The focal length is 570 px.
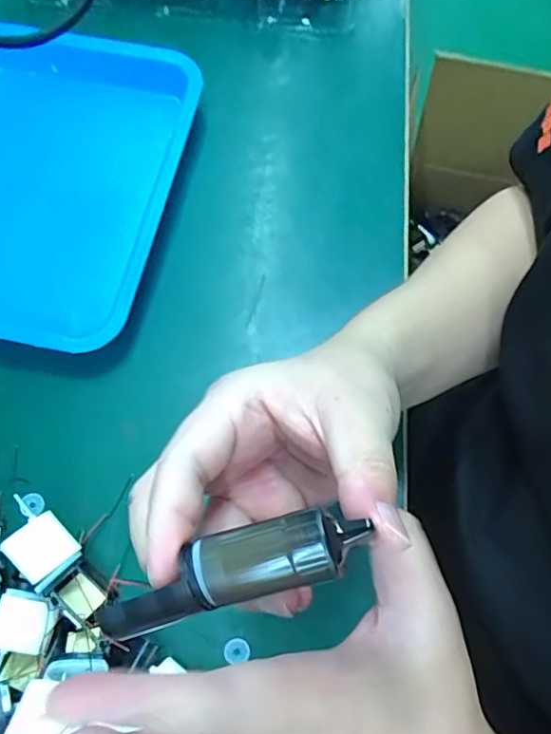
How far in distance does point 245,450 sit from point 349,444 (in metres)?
0.042

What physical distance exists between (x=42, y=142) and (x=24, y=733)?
0.477 meters

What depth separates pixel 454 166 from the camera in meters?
0.978

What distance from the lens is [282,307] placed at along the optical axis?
475mm

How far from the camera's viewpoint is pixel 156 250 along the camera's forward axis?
0.466 metres

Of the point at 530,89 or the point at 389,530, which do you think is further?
the point at 530,89

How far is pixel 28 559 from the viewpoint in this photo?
353mm

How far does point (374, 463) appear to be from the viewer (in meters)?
0.201

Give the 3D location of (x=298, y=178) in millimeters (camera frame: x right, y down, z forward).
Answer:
(21, -157, 533)

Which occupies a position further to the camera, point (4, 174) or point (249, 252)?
point (4, 174)

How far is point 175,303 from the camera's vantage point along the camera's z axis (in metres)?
0.455

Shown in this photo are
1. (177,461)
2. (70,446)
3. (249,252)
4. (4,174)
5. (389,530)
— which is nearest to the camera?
(389,530)

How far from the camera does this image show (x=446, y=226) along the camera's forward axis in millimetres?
1181

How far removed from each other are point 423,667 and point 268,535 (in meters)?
0.074

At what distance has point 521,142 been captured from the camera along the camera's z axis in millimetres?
405

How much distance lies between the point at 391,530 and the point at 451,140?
35.21 inches

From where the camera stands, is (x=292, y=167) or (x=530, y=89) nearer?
(x=292, y=167)

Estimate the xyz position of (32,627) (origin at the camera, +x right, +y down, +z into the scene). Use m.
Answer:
(-0.156, 0.167, 0.347)

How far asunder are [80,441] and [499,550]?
0.303 m

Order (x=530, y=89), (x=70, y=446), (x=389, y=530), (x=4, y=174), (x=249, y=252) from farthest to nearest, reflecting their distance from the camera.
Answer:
1. (x=530, y=89)
2. (x=4, y=174)
3. (x=249, y=252)
4. (x=70, y=446)
5. (x=389, y=530)

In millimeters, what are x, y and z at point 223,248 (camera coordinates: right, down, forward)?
(-41, -90, 486)

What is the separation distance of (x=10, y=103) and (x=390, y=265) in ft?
1.175

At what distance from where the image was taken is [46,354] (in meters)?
0.435
